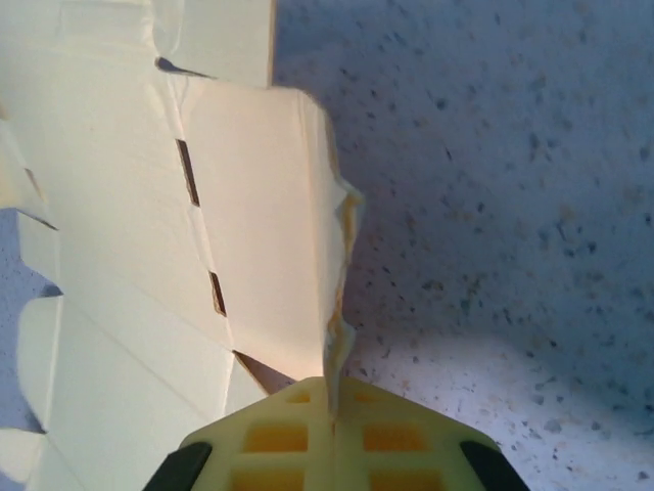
**Question:** depth of the surface at (547, 321)
In m, please.
**Answer:** 0.099 m

**Question:** depth of the surface at (436, 210)
In m, please.
**Answer:** 0.115 m

**Question:** depth of the surface at (509, 181)
In m, please.
**Answer:** 0.104 m

**Question:** depth of the surface at (615, 261)
In m, please.
**Answer:** 0.091 m

**Question:** depth of the surface at (414, 372)
In m, please.
**Answer:** 0.119 m

